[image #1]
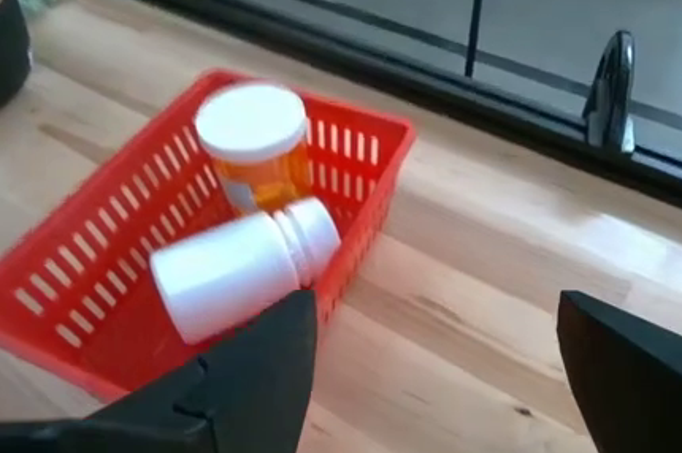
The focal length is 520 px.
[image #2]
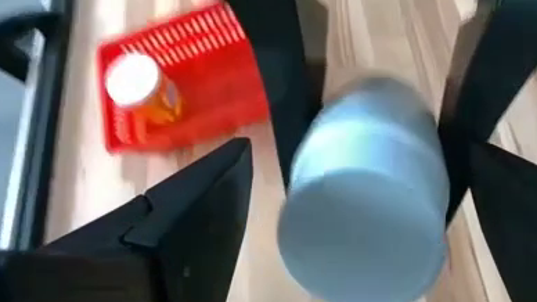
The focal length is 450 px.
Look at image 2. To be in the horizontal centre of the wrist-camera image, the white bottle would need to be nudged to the left.
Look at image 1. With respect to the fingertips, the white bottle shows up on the left side of the frame.
